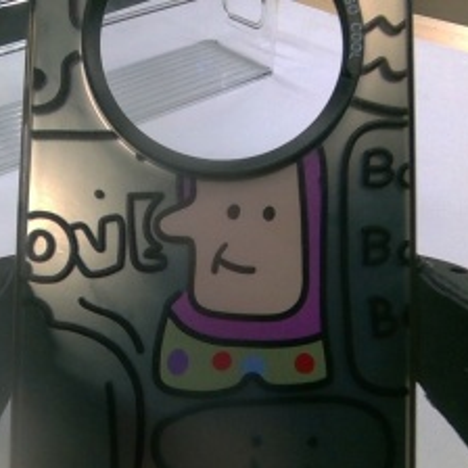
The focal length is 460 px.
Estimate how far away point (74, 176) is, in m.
0.076
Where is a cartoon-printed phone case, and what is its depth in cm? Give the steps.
Position in the image: (216, 381)
Opposite edges: (19, 250), (410, 250)
Apparent size = 410 − 19 = 391 px
Actual size ≈ 6.5 cm
Depth = focal length × actual size ÷ apparent size = 460 × 6.5 ÷ 391 = 7.6 cm
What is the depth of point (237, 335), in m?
0.075
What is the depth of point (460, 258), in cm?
20.4
